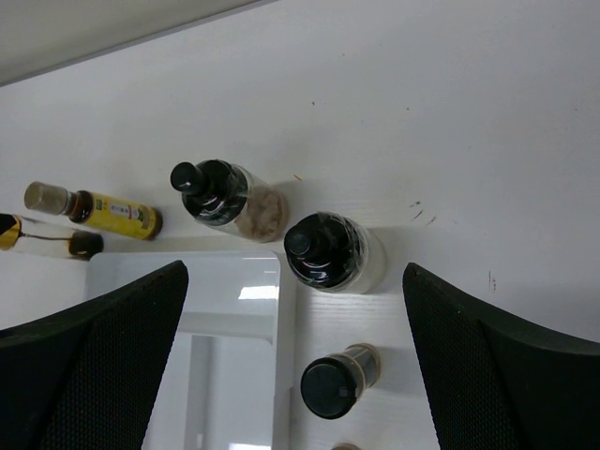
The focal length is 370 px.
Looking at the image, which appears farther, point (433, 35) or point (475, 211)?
point (433, 35)

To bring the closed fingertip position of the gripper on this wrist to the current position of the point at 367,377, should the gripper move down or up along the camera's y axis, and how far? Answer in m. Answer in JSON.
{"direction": "down", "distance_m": 0.109}

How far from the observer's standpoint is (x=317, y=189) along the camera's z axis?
40.3 cm

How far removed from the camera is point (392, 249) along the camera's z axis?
36.1 centimetres

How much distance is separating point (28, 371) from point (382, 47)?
0.428m

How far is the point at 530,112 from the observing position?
33.7 cm

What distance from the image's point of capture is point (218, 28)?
19.96 inches

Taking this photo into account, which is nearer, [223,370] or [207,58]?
[223,370]

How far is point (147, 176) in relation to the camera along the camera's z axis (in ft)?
1.649

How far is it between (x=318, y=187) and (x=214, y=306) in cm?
18.1

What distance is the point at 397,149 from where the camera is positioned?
0.378m

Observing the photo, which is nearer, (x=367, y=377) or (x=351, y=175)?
(x=367, y=377)

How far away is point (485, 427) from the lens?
8.0cm

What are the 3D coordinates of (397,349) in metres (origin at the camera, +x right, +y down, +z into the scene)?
(0.083, 0.118, 0.341)

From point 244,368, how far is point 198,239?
0.162 m

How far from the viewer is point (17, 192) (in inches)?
23.98

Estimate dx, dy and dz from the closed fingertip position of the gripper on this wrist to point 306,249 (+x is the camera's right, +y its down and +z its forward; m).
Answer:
(0.004, -0.001, 0.091)

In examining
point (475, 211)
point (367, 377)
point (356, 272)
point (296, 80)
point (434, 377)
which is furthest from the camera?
point (296, 80)

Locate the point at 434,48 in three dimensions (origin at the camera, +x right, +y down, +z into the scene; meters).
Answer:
(0.132, -0.183, 0.383)

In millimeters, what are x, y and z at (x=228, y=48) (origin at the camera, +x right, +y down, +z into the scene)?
(-108, -235, 493)

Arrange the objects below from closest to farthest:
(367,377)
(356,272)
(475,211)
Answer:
(356,272) → (367,377) → (475,211)

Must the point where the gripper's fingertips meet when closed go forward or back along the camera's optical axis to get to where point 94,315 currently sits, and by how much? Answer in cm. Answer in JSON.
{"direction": "back", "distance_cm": 6.0}

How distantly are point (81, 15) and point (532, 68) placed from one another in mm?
600

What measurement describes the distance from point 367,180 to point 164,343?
11.53 inches

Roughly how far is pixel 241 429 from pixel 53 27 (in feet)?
2.090

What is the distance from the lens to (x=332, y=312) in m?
0.371

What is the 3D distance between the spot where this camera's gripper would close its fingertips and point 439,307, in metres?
0.061
